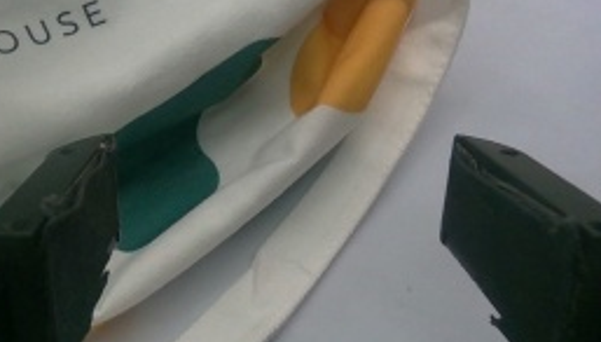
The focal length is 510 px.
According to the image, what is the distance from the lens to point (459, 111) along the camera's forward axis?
0.729ft

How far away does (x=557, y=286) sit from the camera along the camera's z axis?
2.93 inches

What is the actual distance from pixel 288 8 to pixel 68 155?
0.386 ft

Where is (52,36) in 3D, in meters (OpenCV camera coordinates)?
(-0.088, -0.048, 0.169)

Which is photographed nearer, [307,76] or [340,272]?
[340,272]

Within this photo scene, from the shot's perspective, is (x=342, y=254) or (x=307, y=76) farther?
(x=307, y=76)

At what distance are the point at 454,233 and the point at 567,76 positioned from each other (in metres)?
0.165

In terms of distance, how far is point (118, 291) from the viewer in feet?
0.524

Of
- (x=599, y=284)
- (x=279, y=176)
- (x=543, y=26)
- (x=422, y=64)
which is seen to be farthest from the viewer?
(x=543, y=26)

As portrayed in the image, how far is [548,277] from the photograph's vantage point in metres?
0.076

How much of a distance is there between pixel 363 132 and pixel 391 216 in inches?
1.36

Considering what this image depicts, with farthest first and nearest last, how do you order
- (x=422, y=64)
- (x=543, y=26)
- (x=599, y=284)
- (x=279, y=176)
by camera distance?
(x=543, y=26), (x=422, y=64), (x=279, y=176), (x=599, y=284)

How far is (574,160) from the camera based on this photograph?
207 mm

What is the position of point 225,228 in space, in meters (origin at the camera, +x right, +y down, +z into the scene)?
(-0.026, 0.019, 0.174)

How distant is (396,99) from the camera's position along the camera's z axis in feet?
0.682

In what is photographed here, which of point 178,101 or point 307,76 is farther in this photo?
point 307,76

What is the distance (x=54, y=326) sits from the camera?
67 millimetres

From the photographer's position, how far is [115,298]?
159 mm

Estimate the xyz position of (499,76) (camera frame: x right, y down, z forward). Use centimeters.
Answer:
(8.6, -4.2, 23.2)

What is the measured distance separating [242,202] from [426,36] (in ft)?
0.337

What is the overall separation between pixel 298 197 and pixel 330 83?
4.5 cm

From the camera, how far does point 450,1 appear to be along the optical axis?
205mm

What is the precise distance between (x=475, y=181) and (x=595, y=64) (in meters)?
0.180
